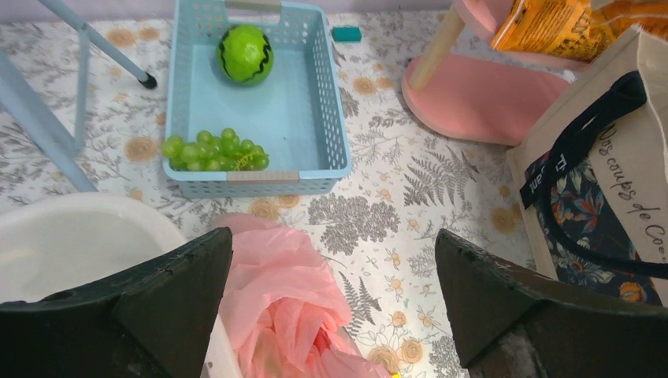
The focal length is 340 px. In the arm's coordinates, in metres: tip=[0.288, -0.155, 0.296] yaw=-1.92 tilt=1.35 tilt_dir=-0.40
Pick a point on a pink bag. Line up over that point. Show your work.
Pink bag: pixel (283, 313)
Spot straight below the gripper: (300, 282)
Offset right in the image ≈ -0.008 m
Offset up in the image ≈ -0.018 m
Image right, in the arm's axes = (cos(yaw), sin(yaw)) = (cos(-1.92), sin(-1.92)) = (-0.342, -0.940)
Image up, in the arm's axes = (-sin(yaw), cos(yaw)) = (0.940, -0.342)
Move = offset right · image right + offset up · image up = -0.008 · (-0.342, -0.940) + (-0.018) · (0.940, -0.342) = (-0.014, 0.014) m
Target = tip + move = (0.288, -0.155) + (-0.014, 0.014) = (0.274, -0.141) m
Distance to move = √((-0.014)² + 0.014²) = 0.01980 m
Lined up already (within 0.02 m)? 0.01980 < 0.02, so yes
